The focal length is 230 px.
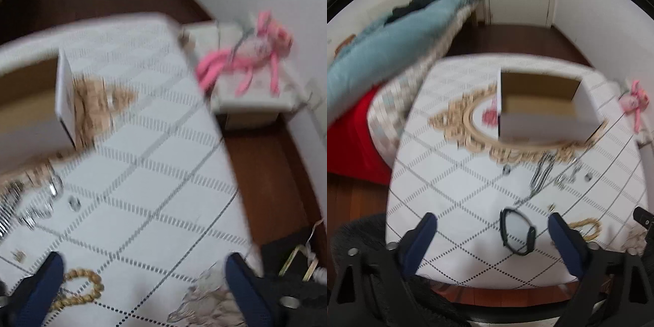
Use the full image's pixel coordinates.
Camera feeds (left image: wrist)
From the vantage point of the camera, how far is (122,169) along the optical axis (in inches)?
10.41

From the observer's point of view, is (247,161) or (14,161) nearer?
(14,161)

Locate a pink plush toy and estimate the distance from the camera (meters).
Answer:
(250, 49), 0.668 meters

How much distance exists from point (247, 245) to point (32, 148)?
0.278 m

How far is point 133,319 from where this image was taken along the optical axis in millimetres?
196

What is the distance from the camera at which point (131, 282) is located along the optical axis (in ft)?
0.698

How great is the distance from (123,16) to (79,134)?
1187mm

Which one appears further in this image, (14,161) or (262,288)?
(14,161)

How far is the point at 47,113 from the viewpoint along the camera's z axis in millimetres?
287

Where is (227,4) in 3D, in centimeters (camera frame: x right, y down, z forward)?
(31.8, -77.5, 87.7)

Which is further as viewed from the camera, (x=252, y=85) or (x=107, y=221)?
(x=252, y=85)

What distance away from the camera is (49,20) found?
110.5 centimetres

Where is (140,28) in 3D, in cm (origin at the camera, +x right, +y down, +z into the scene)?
(-3.9, -26.7, 38.9)

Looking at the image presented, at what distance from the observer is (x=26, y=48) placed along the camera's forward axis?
1.164ft

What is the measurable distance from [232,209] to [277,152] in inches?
26.61

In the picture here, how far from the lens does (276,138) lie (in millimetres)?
841

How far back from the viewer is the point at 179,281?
0.218 meters

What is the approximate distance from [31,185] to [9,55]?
1.002 ft
